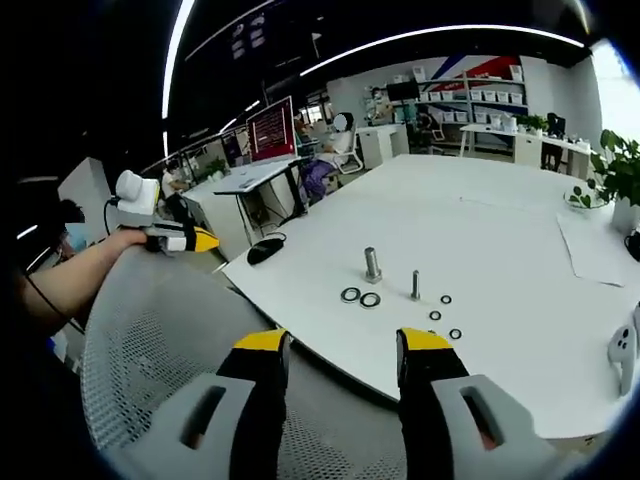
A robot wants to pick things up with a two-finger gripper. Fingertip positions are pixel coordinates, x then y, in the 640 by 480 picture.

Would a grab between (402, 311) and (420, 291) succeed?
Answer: No

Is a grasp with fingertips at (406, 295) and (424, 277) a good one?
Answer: Yes

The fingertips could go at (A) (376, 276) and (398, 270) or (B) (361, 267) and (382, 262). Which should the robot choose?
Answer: B

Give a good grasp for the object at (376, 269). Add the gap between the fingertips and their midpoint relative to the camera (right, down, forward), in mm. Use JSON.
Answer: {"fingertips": [[354, 268], [389, 259]], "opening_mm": 64, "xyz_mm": [68, 46, 373]}

